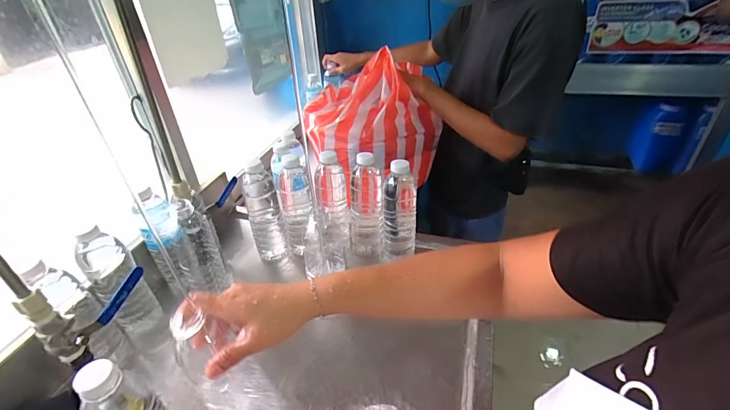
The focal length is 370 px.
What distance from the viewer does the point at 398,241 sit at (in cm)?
67.8

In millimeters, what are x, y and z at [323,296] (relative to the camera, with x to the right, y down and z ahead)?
(-42, 94, 379)

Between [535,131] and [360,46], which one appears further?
[360,46]

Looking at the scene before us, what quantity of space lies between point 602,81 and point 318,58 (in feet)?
3.25

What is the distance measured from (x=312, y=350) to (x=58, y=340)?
0.32 metres

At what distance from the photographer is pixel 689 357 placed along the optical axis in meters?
0.20

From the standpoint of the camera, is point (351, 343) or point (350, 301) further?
point (351, 343)

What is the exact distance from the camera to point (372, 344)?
0.59 m

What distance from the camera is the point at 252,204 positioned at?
0.69 metres

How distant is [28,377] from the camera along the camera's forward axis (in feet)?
1.74

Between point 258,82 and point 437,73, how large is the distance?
1.967 feet

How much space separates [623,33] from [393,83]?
35.07 inches

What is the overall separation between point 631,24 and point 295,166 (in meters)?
1.19

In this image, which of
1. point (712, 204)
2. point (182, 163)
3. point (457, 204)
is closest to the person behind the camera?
point (712, 204)

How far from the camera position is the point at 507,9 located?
0.73 metres

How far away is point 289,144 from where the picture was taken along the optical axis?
84.9 cm

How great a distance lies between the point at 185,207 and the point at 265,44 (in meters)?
0.64

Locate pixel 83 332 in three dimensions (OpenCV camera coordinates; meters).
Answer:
(-0.350, 0.159, 0.459)

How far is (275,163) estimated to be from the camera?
32.52 inches

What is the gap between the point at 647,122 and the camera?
2097 mm

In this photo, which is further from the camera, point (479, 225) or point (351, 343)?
point (479, 225)

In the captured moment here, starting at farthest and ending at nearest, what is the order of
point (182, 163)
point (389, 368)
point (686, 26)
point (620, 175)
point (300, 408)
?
1. point (620, 175)
2. point (686, 26)
3. point (182, 163)
4. point (389, 368)
5. point (300, 408)

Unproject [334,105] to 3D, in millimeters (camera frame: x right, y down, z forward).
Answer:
(-80, -258, 952)
